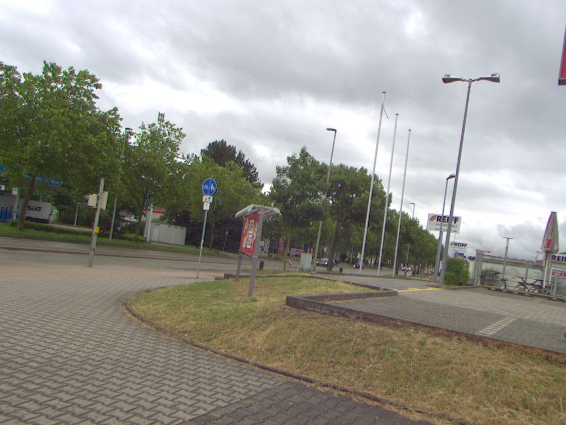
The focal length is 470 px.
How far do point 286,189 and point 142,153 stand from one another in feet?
71.0

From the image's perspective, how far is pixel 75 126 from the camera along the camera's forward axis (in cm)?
3523

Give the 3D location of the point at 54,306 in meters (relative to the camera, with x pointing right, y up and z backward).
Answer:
(-3.69, -1.47, -7.74)

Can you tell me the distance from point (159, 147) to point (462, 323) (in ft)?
141

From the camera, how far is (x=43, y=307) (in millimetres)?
7588

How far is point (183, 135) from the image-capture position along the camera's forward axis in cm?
4892

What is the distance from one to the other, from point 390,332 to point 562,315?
8083mm

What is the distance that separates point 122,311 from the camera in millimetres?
7952

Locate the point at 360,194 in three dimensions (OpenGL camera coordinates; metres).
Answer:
(6.29, 1.42, -38.18)

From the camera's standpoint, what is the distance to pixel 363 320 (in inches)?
241

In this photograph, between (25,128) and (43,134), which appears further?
(25,128)

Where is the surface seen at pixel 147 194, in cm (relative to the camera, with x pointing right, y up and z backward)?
(-1353, 165, -4844)

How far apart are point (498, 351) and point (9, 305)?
279 inches

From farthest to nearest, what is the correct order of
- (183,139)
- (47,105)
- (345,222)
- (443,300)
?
(183,139)
(345,222)
(47,105)
(443,300)

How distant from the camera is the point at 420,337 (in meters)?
5.58

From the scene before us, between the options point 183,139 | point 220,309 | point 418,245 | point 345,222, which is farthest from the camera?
point 418,245

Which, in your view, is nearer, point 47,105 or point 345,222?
point 47,105

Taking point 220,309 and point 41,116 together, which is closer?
point 220,309

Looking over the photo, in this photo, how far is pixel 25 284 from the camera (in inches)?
395

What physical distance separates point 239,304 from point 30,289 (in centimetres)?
425

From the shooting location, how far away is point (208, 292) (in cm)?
924

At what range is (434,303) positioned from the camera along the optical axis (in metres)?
9.96

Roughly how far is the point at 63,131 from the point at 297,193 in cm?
1618
